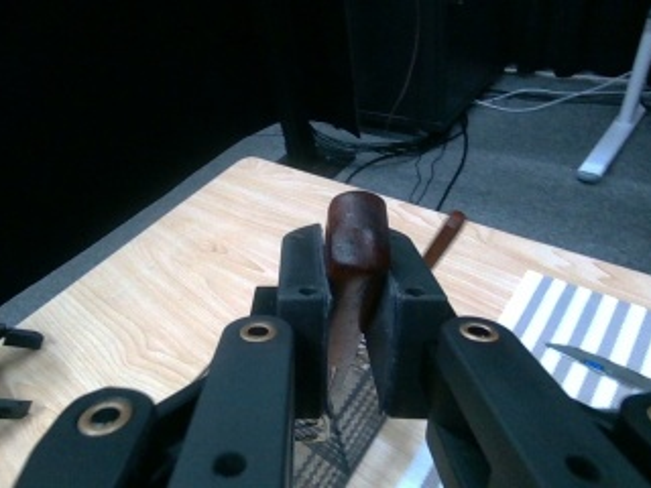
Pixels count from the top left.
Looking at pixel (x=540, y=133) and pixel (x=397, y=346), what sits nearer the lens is pixel (x=397, y=346).
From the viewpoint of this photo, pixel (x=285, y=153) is 1935 millimeters away.
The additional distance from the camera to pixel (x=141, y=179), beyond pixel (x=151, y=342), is 666 millimeters.
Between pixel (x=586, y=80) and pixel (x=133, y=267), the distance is 2146 millimeters.
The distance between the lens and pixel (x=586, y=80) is 2021 millimeters.
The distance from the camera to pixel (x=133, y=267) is 606 millimeters.
